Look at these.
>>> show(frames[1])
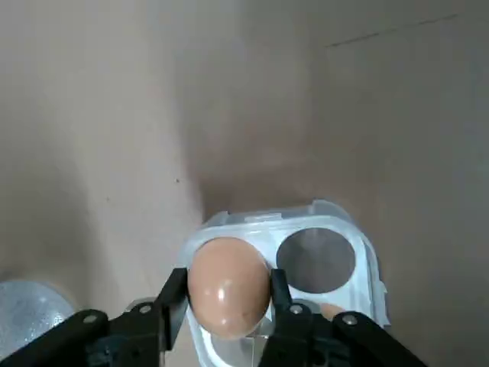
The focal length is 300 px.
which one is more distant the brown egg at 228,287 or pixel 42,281 It's pixel 42,281.
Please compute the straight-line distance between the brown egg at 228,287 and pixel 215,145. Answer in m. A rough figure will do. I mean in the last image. approx 0.08 metres
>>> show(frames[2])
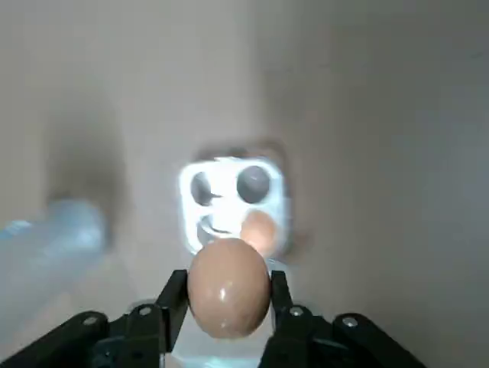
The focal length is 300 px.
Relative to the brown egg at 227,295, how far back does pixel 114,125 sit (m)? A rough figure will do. Depth difference is 0.19 metres.
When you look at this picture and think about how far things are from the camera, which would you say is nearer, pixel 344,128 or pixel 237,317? I'd say pixel 237,317.
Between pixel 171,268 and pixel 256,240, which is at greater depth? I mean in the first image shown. Pixel 171,268 is further.
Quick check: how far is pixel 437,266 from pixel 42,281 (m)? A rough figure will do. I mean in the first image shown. Around 0.27 metres, point to point.
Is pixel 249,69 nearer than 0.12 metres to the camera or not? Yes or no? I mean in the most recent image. no
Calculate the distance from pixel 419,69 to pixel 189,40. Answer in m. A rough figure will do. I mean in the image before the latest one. 0.12 metres
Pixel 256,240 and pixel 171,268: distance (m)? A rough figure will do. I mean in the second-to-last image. ~0.08 metres
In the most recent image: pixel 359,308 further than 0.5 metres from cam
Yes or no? no
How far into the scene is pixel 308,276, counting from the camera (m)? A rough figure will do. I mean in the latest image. Its depth is about 0.34 metres.
